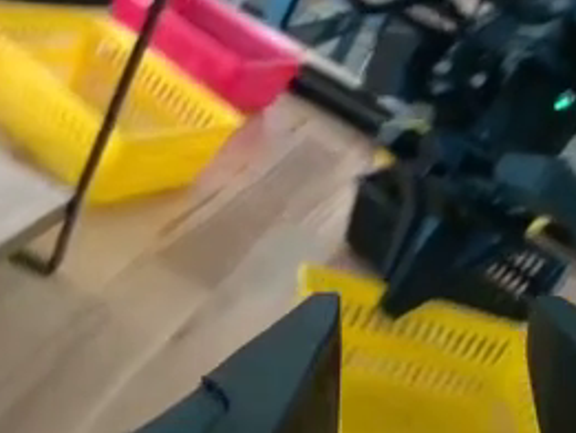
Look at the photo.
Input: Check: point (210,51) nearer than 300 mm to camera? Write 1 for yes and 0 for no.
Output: 0
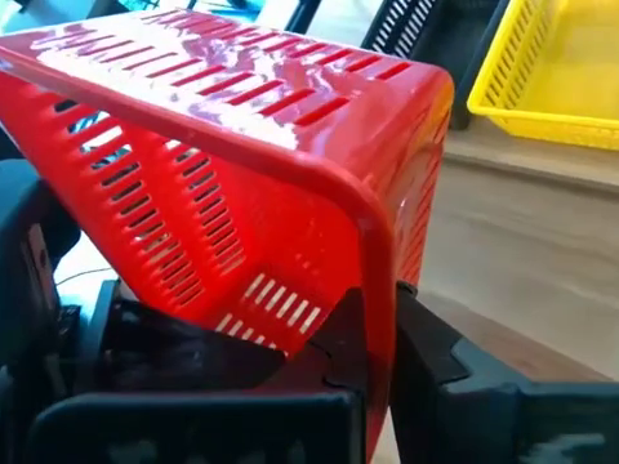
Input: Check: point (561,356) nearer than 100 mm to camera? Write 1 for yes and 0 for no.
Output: 0
